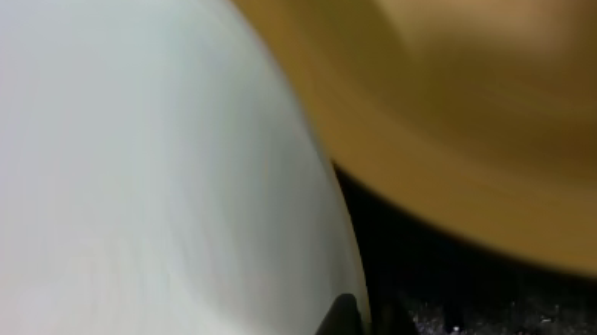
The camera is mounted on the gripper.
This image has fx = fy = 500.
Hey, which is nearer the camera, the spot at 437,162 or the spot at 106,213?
spot at 437,162
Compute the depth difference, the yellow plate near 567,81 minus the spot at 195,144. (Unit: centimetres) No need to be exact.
-2
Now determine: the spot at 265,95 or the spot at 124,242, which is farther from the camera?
spot at 124,242
